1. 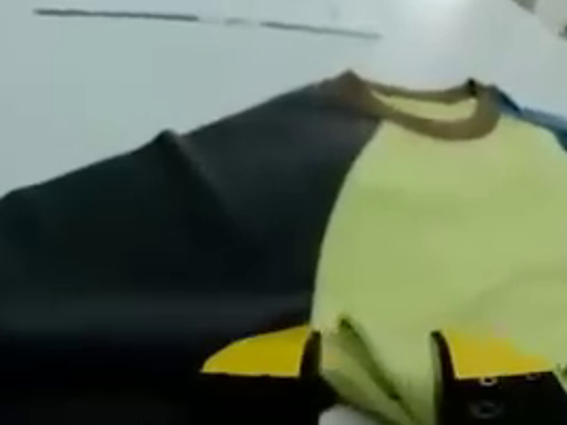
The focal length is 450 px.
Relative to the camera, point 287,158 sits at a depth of 22.1 cm.
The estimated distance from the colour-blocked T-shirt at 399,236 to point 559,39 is 60.0 cm.
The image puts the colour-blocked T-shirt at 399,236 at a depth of 20.2 cm.
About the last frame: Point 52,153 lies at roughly 18.7 cm from the camera.
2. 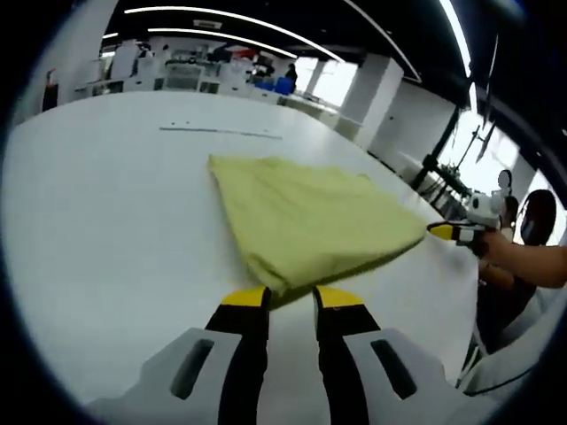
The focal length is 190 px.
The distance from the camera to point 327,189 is 28.2 cm.
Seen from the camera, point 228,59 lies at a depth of 421.7 cm.
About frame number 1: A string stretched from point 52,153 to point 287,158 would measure 11.5 cm.
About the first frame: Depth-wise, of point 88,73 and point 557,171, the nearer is point 88,73.
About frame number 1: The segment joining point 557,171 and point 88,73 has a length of 31.2 cm.
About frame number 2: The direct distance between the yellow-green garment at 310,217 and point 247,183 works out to 8.4 cm.
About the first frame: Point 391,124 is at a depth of 26.3 cm.
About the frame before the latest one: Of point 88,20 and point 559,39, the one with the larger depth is point 559,39.
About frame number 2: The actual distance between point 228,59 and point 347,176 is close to 635.0 cm.
